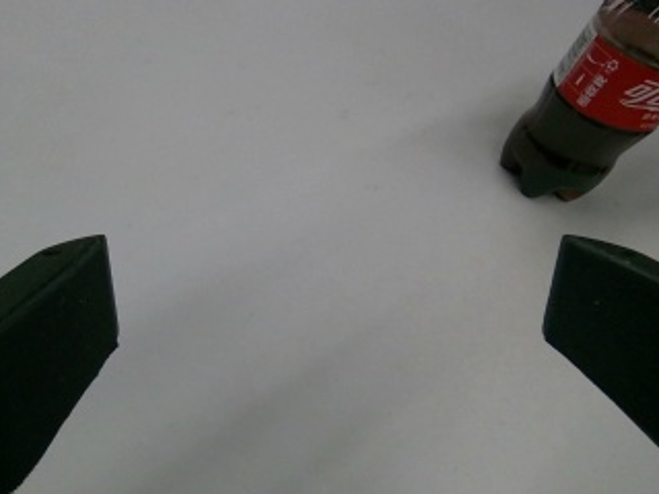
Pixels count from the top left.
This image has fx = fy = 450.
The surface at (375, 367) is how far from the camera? 0.213 m.
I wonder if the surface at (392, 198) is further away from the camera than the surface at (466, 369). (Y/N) Y.
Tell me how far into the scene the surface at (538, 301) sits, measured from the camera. 0.255 m.
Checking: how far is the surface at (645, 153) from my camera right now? 0.355 m.
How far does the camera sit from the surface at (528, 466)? 0.204 m.
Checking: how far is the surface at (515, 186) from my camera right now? 0.303 m.
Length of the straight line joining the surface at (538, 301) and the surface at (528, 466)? 0.089 m.
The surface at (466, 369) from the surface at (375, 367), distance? 0.046 m.
